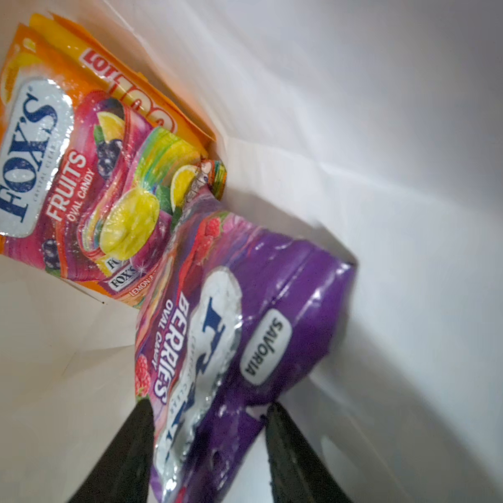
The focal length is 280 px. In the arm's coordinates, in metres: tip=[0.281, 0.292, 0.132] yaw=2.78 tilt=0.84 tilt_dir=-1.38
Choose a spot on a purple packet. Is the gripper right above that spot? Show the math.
Purple packet: at (259, 313)
Spot straight below the gripper: (206, 414)
Offset right in the picture ≈ 0.024 m
Offset up in the picture ≈ 0.030 m
Picture right, in the arm's axes = (cos(yaw), sin(yaw)) = (cos(2.78), sin(2.78)) = (-0.935, 0.354)
Picture up, in the arm's axes = (-sin(yaw), cos(yaw)) = (-0.354, -0.935)
Move = offset right × picture right + offset up × picture up = 0.024 × (-0.935, 0.354) + 0.030 × (-0.354, -0.935) = (-0.033, -0.020) m
New position = tip + move = (0.281, 0.292) + (-0.033, -0.020) = (0.248, 0.272) m
Length of the move = √((-0.033)² + (-0.020)²) = 0.039 m
Lined up (within 0.02 m)? 0.039 ≥ 0.02, so no
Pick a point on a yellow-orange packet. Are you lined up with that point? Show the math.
Yellow-orange packet: at (129, 78)
Spot straight below the gripper: (206, 414)
Offset right in the picture ≈ -0.057 m
Offset up in the picture ≈ 0.158 m
Picture right, in the arm's axes = (cos(yaw), sin(yaw)) = (cos(2.78), sin(2.78)) = (-0.935, 0.354)
Picture up, in the arm's axes = (-sin(yaw), cos(yaw)) = (-0.354, -0.935)
Move = offset right × picture right + offset up × picture up = -0.057 × (-0.935, 0.354) + 0.158 × (-0.354, -0.935) = (-0.003, -0.168) m
New position = tip + move = (0.281, 0.292) + (-0.003, -0.168) = (0.278, 0.124) m
Length of the move = √((-0.003)² + (-0.168)²) = 0.168 m
Lined up (within 0.02 m)? 0.168 ≥ 0.02, so no
